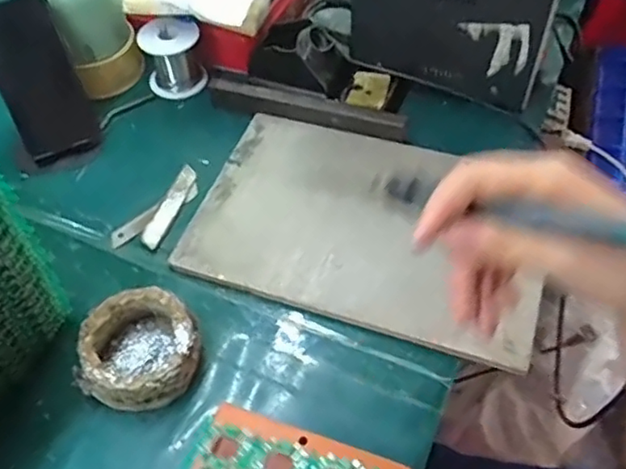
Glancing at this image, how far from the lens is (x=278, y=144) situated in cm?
60.6

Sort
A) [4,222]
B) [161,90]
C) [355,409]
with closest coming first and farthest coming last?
[4,222] → [355,409] → [161,90]

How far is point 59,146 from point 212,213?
0.19 m

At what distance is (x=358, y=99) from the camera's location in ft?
2.07

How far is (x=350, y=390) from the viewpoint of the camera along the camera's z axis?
0.47 m

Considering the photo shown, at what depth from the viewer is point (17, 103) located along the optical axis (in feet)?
1.93

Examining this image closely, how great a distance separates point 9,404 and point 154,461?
0.407ft

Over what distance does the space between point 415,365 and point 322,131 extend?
25.6 cm

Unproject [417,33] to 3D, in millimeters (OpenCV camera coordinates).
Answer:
(100, -196, 610)

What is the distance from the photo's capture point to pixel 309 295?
0.50 m

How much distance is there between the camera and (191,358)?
1.505ft

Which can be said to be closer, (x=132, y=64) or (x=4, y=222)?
(x=4, y=222)

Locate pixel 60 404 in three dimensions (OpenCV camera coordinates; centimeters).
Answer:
(-19.2, 12.9, 46.2)

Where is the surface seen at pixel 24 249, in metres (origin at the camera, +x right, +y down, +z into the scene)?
(-0.207, 0.010, 0.433)

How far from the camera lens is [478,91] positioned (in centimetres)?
63.1

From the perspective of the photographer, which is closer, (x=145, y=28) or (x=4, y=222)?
(x=4, y=222)

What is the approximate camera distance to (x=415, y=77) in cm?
63.9

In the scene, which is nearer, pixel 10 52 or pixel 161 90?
pixel 10 52

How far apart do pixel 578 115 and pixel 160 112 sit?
760 millimetres

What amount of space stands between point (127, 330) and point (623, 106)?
3.202 ft

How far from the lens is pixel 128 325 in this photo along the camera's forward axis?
0.50 meters

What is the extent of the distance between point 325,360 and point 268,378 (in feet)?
0.15

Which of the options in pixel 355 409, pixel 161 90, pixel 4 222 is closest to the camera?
pixel 4 222
